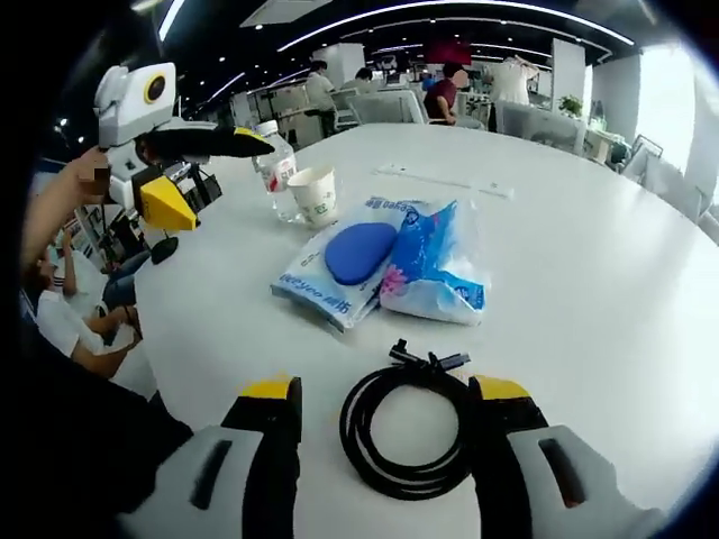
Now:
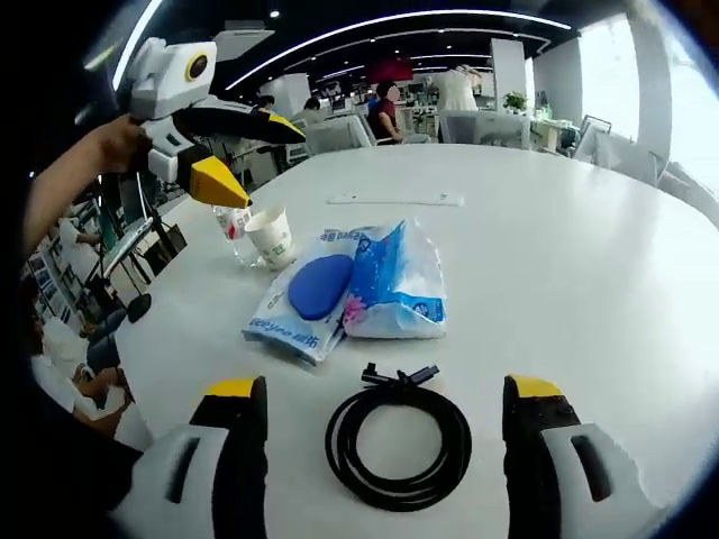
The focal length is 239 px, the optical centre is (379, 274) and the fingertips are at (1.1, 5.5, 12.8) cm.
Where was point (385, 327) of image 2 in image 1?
[423, 305]
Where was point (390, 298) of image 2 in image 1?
[435, 275]
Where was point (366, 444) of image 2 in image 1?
[381, 423]
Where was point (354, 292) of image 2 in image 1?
[395, 264]
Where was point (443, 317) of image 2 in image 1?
[482, 305]
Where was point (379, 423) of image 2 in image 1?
[397, 404]
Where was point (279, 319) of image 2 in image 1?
[311, 278]
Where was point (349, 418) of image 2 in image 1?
[368, 394]
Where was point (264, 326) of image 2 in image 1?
[295, 283]
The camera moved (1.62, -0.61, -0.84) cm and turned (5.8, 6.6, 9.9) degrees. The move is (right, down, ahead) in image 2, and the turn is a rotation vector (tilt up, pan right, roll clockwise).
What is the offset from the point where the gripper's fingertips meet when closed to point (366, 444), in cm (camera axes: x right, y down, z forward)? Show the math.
Same point in image 1: (381, 423)
Lens distortion: too large to triangulate
Estimated depth ~ 16.4 cm
Right of the camera ~ -1.1 cm
Down from the camera ~ 14.3 cm
From the fingertips = (right, down, depth) - fingertips = (-1.1, 14.3, 16.4) - (1.1, 5.5, 12.8) = (-2.2, 8.8, 3.6) cm
Would closing now pinch that exact spot? no
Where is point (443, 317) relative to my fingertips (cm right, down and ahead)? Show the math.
Same point in image 1: (482, 305)
Lens distortion: too large to triangulate
Estimated depth ~ 22.6 cm
Right of the camera ~ 6.2 cm
Down from the camera ~ 4.2 cm
From the fingertips = (right, down, depth) - fingertips = (6.2, 4.2, 22.6) - (1.1, 5.5, 12.8) = (5.1, -1.3, 9.8) cm
Would closing now pinch that exact spot? no
